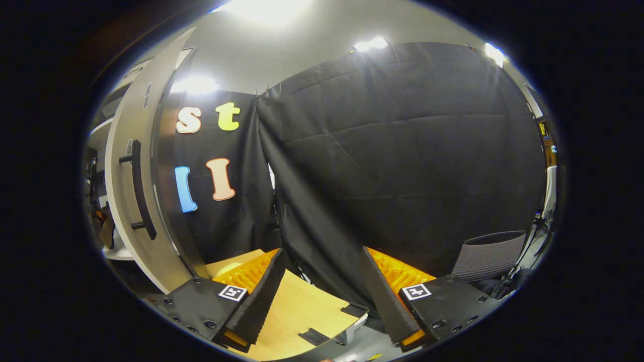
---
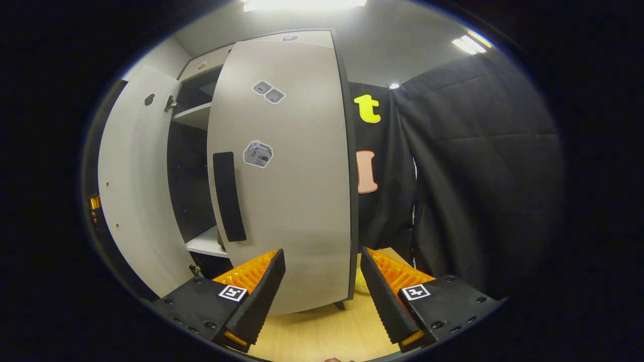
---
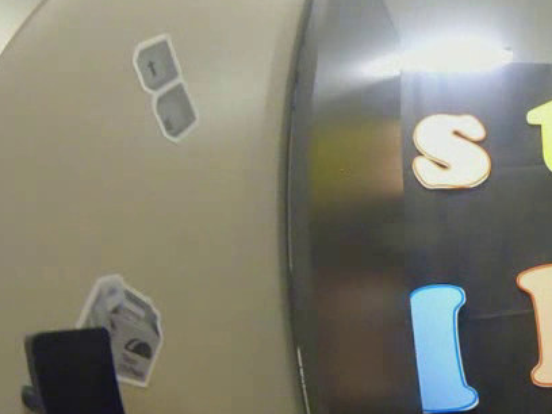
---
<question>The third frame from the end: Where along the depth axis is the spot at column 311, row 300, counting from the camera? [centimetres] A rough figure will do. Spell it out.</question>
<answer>forty-five centimetres</answer>
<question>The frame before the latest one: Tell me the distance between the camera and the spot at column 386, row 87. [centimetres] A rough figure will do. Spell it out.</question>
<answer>one hundred ten centimetres</answer>
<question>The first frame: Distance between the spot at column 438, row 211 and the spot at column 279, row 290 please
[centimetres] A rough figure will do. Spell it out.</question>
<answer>seventy-five centimetres</answer>
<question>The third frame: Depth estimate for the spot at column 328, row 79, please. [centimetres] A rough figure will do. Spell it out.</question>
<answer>thirty-seven centimetres</answer>
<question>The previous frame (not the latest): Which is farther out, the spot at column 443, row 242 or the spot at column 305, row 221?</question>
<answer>the spot at column 443, row 242</answer>
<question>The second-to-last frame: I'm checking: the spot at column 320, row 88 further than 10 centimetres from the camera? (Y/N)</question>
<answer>Y</answer>
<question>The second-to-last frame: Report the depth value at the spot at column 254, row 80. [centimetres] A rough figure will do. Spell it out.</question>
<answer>twenty-three centimetres</answer>
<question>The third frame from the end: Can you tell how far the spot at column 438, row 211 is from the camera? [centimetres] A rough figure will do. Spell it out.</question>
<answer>fifty-two centimetres</answer>
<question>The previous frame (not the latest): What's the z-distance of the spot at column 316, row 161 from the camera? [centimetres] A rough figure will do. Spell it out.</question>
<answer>twenty-eight centimetres</answer>
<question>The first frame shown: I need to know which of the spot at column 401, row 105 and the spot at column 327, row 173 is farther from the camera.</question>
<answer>the spot at column 327, row 173</answer>
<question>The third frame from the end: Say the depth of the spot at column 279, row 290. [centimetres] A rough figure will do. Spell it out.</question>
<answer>fifty-one centimetres</answer>
